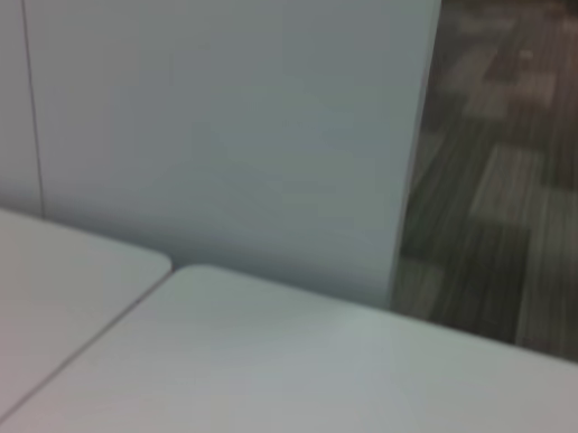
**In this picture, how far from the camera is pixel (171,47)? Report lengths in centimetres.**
Looks like 61.6 centimetres.

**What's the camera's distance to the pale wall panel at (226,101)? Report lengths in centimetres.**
The depth is 61.9 centimetres.

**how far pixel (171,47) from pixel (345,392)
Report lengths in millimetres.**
Around 337 millimetres, point to point.

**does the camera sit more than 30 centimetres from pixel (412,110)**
yes

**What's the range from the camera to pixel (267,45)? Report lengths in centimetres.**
It's about 58.5 centimetres away.

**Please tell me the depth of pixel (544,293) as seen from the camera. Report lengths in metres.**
2.024 metres or so.

